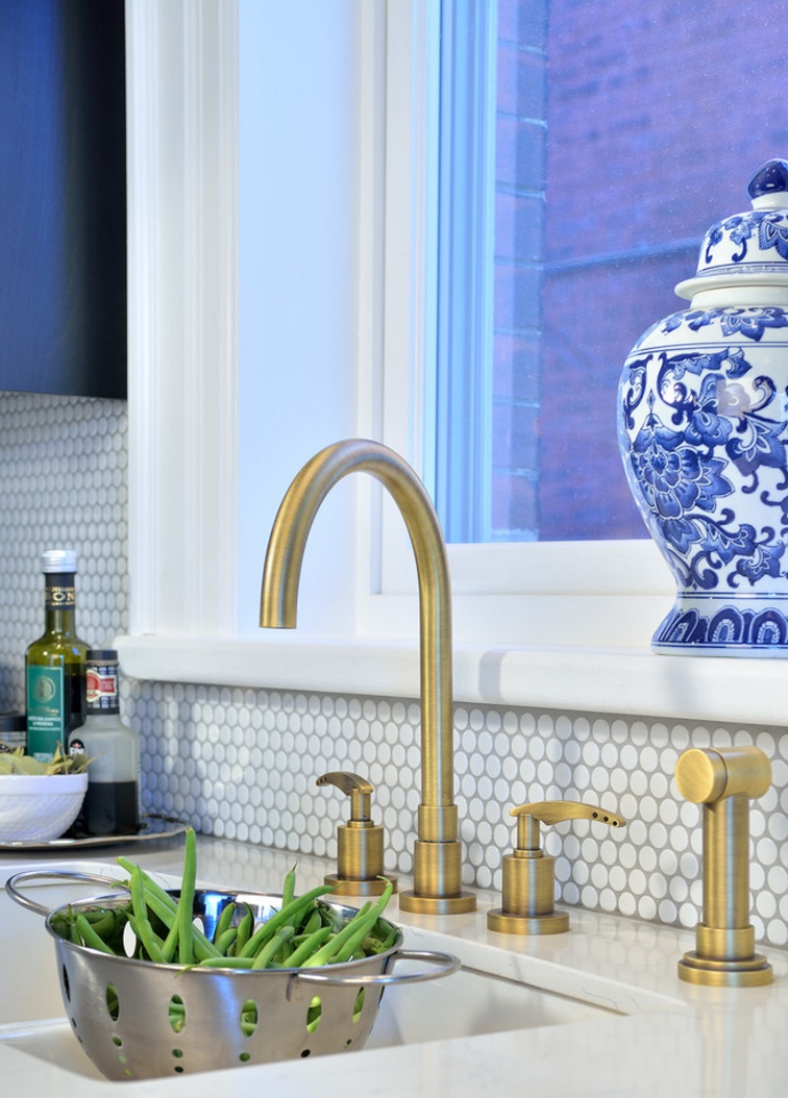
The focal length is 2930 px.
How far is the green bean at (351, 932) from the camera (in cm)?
185.2
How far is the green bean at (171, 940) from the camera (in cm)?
187.7
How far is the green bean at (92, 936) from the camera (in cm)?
189.6
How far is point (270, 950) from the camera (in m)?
1.850
